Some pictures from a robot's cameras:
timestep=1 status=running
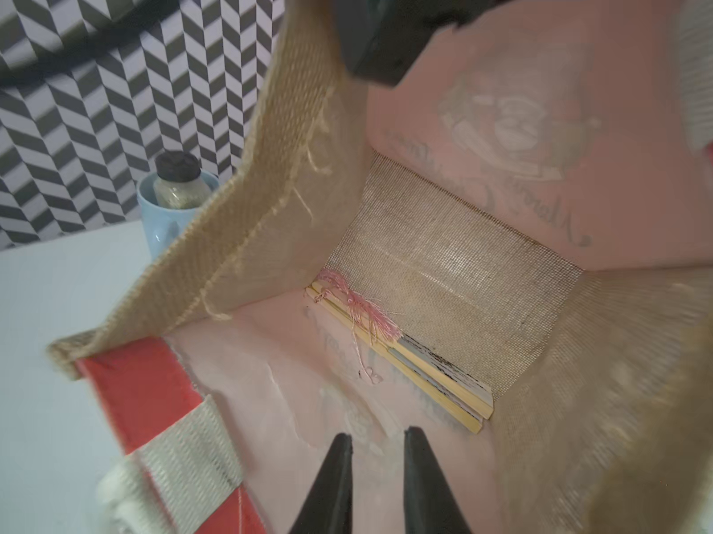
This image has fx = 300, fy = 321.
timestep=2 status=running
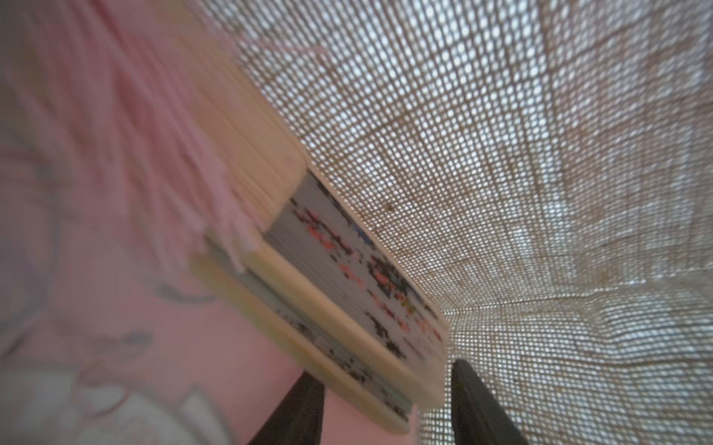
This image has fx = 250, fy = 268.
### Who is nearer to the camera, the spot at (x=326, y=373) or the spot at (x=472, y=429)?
The spot at (x=472, y=429).

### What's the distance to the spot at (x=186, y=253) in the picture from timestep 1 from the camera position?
115 millimetres.

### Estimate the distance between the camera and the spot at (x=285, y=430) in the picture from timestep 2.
61 millimetres.

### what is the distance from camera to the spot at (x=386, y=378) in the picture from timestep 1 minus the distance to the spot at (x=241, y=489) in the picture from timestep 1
170 millimetres.

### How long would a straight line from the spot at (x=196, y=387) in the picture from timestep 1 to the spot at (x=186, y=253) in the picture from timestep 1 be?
65 millimetres.

